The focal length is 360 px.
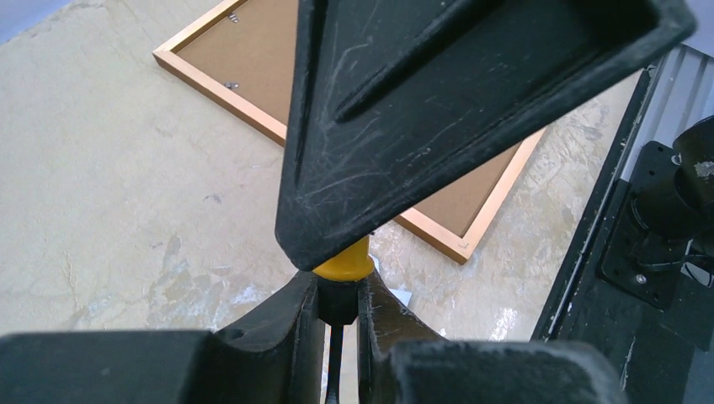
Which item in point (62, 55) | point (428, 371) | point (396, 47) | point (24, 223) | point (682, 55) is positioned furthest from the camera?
point (682, 55)

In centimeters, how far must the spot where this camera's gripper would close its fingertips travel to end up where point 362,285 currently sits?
3.9

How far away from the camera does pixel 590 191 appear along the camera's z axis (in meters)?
0.403

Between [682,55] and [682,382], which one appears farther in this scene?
[682,55]

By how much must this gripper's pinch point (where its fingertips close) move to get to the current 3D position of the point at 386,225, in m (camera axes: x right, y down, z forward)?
(0.033, -0.003, 0.224)

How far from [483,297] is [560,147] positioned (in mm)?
213

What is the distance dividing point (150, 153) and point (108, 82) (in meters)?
0.125

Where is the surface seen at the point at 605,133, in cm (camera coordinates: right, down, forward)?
(29.9, -8.8, 44.0)

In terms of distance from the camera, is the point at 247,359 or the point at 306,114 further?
the point at 306,114

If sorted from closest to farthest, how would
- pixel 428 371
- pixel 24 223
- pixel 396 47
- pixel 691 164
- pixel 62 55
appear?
pixel 428 371 < pixel 396 47 < pixel 691 164 < pixel 24 223 < pixel 62 55

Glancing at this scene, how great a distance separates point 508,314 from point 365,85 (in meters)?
0.328

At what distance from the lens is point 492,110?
63 millimetres

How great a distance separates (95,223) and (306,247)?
0.371 m

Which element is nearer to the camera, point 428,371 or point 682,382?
point 428,371

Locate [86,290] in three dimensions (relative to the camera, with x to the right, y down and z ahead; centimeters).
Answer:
(-25.4, 7.9, 32.8)

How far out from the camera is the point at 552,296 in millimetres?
350

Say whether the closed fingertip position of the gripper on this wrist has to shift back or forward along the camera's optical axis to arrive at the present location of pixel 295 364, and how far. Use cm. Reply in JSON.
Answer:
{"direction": "back", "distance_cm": 8.1}

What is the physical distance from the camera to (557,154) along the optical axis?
1.386 ft

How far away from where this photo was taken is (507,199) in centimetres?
39.2

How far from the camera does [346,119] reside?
7.3cm

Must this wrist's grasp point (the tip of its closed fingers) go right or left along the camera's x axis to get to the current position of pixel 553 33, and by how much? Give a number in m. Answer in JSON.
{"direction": "right", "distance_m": 0.038}

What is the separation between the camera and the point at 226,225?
0.363m

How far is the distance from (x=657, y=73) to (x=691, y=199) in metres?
0.267

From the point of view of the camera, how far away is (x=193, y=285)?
33.6 cm

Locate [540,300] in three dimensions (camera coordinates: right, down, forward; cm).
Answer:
(17.2, 9.2, 34.7)

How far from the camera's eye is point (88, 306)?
12.71 inches

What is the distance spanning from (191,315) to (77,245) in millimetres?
137
